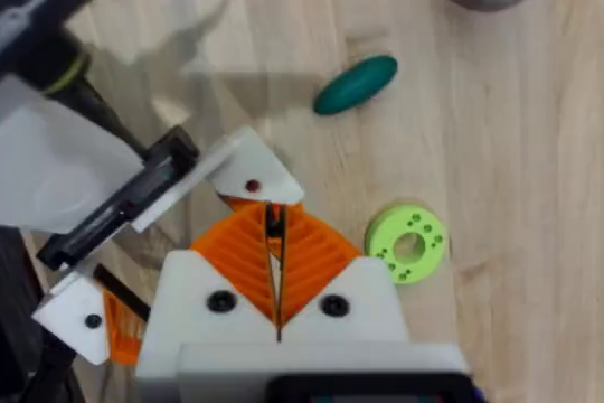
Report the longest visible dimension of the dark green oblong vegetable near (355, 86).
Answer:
9.0 centimeters, roughly.
